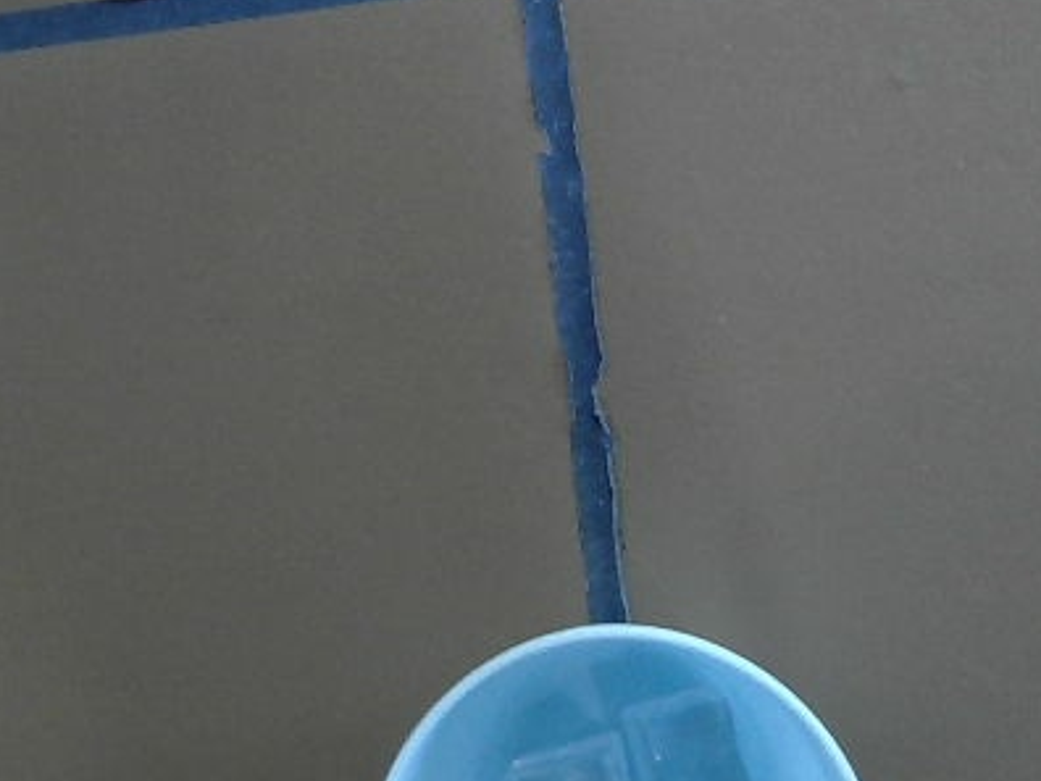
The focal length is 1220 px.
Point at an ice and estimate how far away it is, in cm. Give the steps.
Position in the image: (692, 779)
Edge pixels: (638, 777), (736, 749)
Apparent span = √((736 - 638)² + (777 - 749)²) = 102 px
Actual span ≈ 2.1 cm
Distance from the camera = focal length × actual span / apparent span = 1220 × 2.1 / 102 = 25.1 cm
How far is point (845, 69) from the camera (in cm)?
27.9
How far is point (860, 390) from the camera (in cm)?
27.0
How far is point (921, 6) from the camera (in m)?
0.279
